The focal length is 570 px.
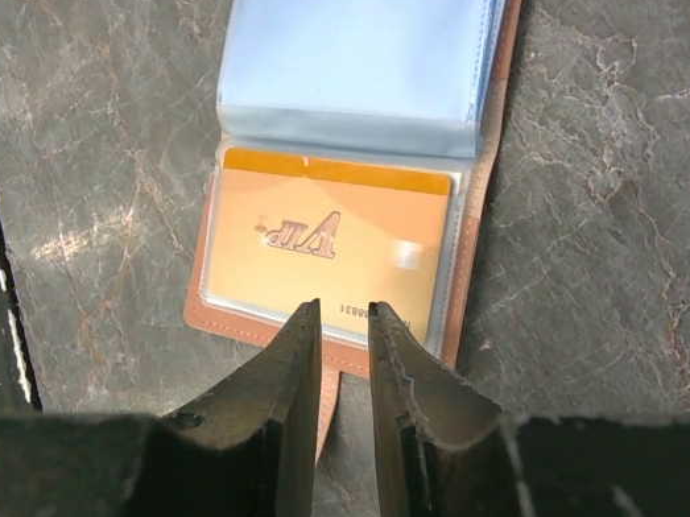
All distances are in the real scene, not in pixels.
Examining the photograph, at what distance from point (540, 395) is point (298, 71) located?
0.13m

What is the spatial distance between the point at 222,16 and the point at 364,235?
107 millimetres

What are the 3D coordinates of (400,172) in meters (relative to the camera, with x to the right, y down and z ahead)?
(0.017, -0.027, 0.175)

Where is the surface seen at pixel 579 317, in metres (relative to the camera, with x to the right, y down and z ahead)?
(0.069, 0.017, 0.167)

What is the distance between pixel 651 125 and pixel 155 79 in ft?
0.60

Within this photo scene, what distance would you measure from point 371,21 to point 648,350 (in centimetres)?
12.7

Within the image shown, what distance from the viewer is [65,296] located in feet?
0.86

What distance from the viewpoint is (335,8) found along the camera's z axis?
0.591 feet

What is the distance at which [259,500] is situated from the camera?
0.06 metres

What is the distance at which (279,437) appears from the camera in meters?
0.07

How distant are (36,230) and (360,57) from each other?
184mm

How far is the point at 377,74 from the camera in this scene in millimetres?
175

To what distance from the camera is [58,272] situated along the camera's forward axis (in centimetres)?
26.5

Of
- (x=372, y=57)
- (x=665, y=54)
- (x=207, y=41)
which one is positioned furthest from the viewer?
(x=207, y=41)

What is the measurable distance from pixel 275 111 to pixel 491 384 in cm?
11.4

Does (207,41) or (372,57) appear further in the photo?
(207,41)

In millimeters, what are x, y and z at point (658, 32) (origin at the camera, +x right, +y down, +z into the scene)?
(86, -62, 153)

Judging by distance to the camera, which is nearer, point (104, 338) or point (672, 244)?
point (672, 244)

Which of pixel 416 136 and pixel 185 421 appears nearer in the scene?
pixel 185 421

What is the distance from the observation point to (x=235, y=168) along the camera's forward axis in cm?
20.4

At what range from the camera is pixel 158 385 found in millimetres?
241

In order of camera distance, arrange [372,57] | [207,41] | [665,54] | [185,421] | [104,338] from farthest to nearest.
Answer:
[104,338] → [207,41] → [372,57] → [665,54] → [185,421]

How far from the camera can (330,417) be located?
20.2 centimetres
